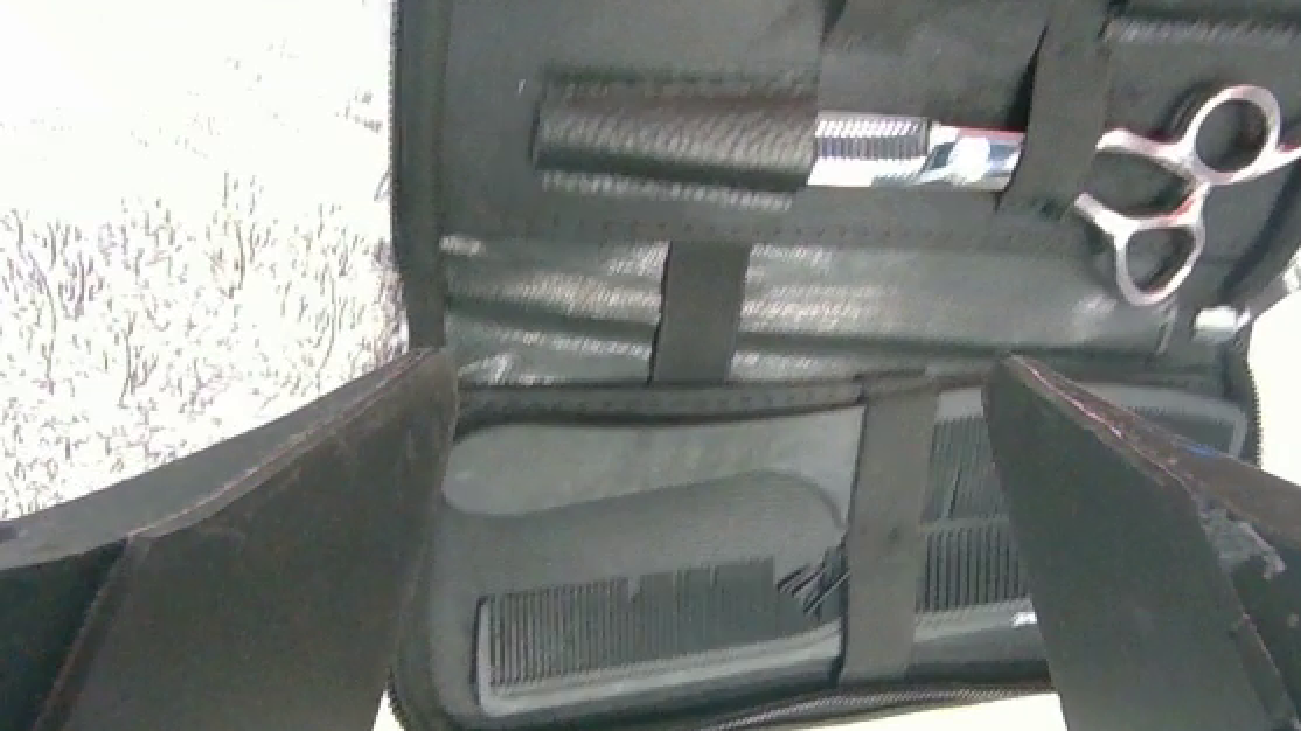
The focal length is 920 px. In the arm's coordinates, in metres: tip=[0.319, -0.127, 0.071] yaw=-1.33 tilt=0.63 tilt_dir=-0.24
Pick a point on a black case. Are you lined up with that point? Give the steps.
Black case: at (725, 519)
Spot straight below the gripper: (651, 281)
Gap right in the image ≈ 0.014 m
Gap up in the image ≈ -0.056 m
Image right, in the arm's axes = (cos(yaw), sin(yaw)) = (cos(-1.33), sin(-1.33)) = (0.238, -0.971)
Image up, in the arm's axes = (-sin(yaw), cos(yaw)) = (0.971, 0.238)
Move = gap right × image right + gap up × image up = 0.014 × (0.238, -0.971) + (-0.056) × (0.971, 0.238) = (-0.051, -0.027) m
Target = tip + move = (0.319, -0.127) + (-0.051, -0.027) = (0.268, -0.154) m
Length of the move = √((-0.051)² + (-0.027)²) = 0.058 m
Lined up (within 0.02 m)? 0.058 ≥ 0.02, so no
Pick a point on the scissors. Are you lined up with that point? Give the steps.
Scissors: at (865, 150)
Spot straight below the gripper: (651, 281)
Gap right in the image ≈ 0.045 m
Gap up in the image ≈ 0.026 m
Image right, in the arm's axes = (cos(yaw), sin(yaw)) = (cos(-1.33), sin(-1.33)) = (0.238, -0.971)
Image up, in the arm's axes = (-sin(yaw), cos(yaw)) = (0.971, 0.238)
Move = gap right × image right + gap up × image up = 0.045 × (0.238, -0.971) + 0.026 × (0.971, 0.238) = (0.036, -0.038) m
Target = tip + move = (0.319, -0.127) + (0.036, -0.038) = (0.355, -0.165) m
Length of the move = √(0.036² + (-0.038)²) = 0.052 m
Lined up (within 0.02 m)? 0.052 ≥ 0.02, so no
